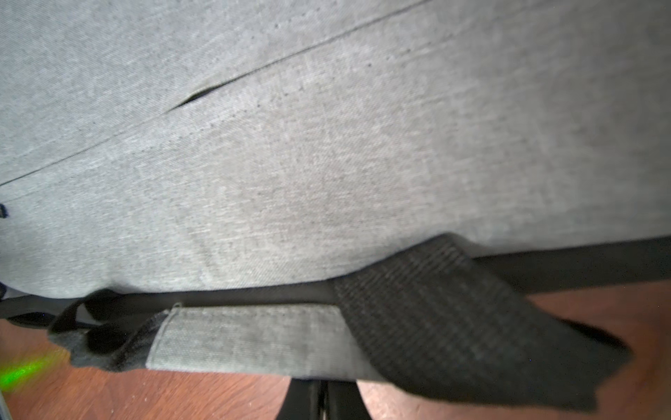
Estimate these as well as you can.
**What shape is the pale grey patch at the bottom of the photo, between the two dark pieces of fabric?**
It is a long, narrow strip, roughly rectangular.

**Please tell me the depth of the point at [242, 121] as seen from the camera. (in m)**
0.092

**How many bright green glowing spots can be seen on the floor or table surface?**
There is one bright green spot.

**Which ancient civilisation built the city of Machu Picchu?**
Machu Picchu was built by the Inca.

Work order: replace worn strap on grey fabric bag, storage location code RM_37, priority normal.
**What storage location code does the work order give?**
RM_37

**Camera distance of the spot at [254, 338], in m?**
0.083

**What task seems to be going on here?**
The gripper seems to be handling or reaching for a grey fabric item with dark straps.

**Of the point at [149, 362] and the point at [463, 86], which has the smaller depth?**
point at [463, 86]

